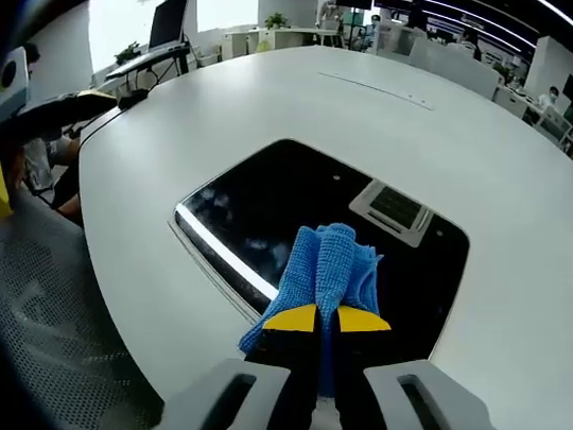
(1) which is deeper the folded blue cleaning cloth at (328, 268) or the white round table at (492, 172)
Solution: The white round table is farther.
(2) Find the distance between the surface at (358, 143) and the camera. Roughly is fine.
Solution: Roughly 10 inches.
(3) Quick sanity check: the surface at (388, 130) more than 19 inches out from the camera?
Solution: no
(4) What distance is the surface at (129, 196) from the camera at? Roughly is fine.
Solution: Looks like 8 inches.
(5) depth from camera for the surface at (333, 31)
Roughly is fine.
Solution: Around 116 inches.
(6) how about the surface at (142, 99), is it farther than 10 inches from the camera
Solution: yes
